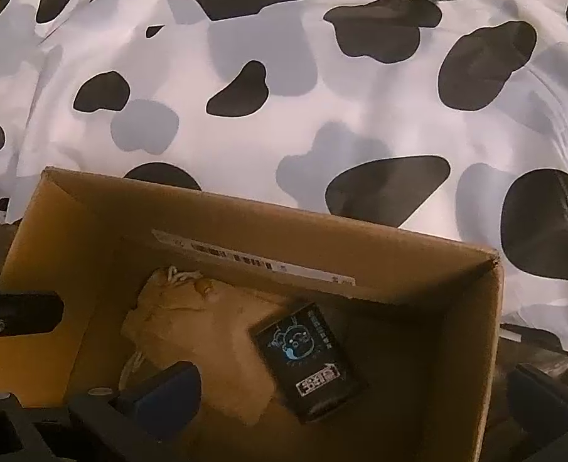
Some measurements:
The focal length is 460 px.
The depth of the spot at x=110, y=316 is 33.9 centimeters.
The depth of the spot at x=214, y=181 is 27.6 centimeters.
The depth of the spot at x=555, y=27 is 24.2 centimeters.
